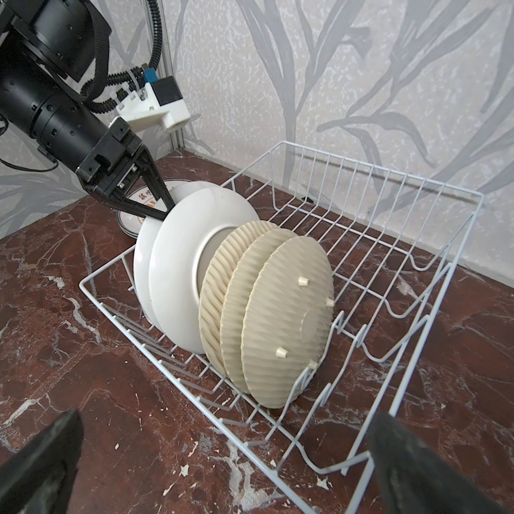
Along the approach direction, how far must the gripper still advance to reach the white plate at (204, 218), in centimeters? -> 25.7
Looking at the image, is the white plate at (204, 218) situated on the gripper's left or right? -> left
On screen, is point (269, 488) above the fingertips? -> no
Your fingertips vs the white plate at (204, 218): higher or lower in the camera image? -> lower
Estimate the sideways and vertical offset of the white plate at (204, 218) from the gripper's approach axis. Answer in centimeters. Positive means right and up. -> [-2.4, -2.3]
